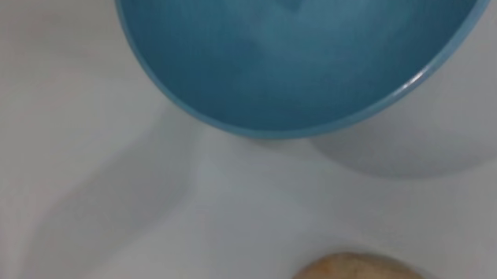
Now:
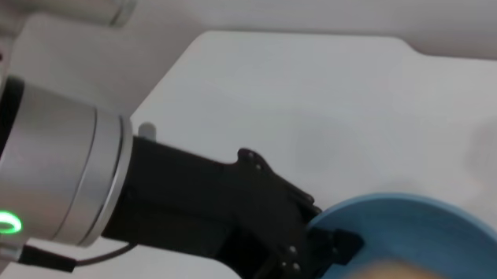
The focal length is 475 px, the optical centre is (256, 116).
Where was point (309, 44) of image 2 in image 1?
out of view
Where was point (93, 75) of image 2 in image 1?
out of view
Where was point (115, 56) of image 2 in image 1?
out of view
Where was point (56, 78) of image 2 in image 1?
out of view
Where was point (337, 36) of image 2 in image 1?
out of view
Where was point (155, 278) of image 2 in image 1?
out of view
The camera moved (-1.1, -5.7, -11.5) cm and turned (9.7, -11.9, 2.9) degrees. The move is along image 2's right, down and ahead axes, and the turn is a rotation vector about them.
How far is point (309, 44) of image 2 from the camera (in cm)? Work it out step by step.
Match in image 1: out of view, so can't triangulate
Depth ≈ 62.6 cm
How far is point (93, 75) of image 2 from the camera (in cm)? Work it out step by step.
Match in image 1: out of view, so can't triangulate
Depth ≈ 108.3 cm
